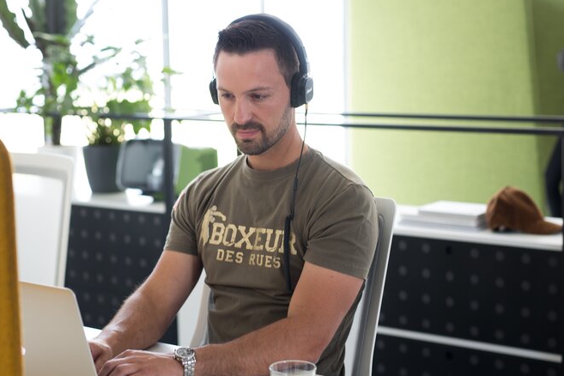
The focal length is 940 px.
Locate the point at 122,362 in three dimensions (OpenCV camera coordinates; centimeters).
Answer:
(-24, 27, 143)

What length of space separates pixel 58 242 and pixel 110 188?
127 centimetres

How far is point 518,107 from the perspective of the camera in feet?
16.3

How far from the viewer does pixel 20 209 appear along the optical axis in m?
2.37

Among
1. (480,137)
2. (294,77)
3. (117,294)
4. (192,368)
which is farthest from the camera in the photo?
(480,137)

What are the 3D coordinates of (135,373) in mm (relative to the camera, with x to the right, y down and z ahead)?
(-222, 282, 1416)

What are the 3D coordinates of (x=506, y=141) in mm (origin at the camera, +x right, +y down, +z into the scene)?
(1176, -246, 4925)

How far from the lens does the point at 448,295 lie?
269 centimetres

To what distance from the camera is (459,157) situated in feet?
16.7

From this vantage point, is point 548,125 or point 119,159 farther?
point 548,125

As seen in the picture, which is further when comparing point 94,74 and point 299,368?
point 94,74

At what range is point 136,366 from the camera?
1423 mm

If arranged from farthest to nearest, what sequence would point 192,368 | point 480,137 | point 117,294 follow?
point 480,137 > point 117,294 > point 192,368

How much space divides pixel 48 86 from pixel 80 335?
2.83 metres

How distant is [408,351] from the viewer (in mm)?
2776

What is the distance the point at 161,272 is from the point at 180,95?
14.4 ft

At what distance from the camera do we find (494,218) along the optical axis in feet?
8.75

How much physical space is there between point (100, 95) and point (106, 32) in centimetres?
181

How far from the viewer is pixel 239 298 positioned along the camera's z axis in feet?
5.88

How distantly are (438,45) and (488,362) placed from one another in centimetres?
282

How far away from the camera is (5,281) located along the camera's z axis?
32.7 inches

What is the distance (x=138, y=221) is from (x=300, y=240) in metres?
1.60

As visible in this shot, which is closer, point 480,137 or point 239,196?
point 239,196
